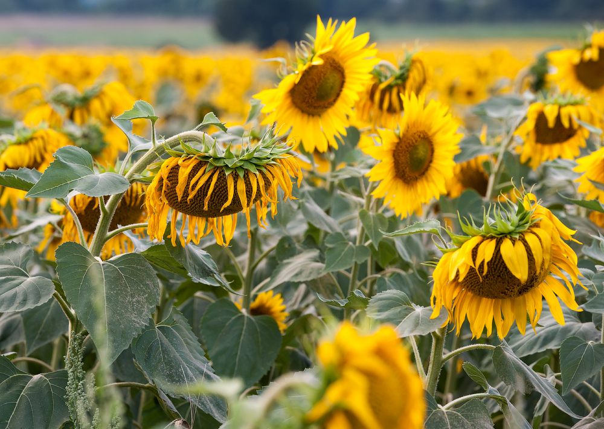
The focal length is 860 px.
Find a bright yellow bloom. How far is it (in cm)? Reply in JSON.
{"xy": [508, 272], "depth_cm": 116.6}
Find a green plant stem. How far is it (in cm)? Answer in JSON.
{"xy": [131, 174], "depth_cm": 123.3}
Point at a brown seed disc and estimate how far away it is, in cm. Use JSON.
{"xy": [203, 193], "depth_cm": 117.5}
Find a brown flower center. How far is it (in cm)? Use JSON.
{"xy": [502, 275], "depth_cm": 116.8}
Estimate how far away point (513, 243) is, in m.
1.15
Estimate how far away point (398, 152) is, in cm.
151.5
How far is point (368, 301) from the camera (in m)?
1.25
